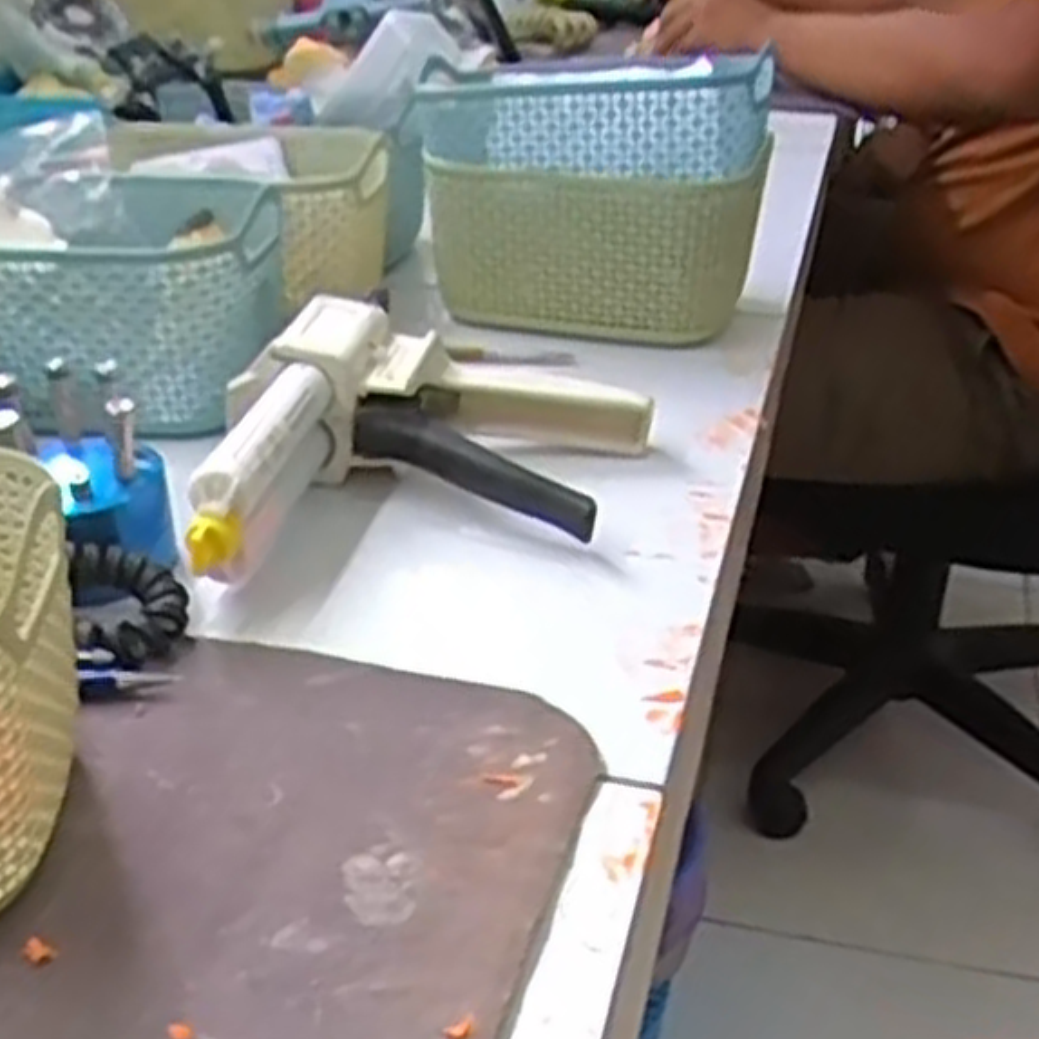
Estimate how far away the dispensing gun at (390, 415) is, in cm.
49.3
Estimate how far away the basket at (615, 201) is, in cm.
66.7
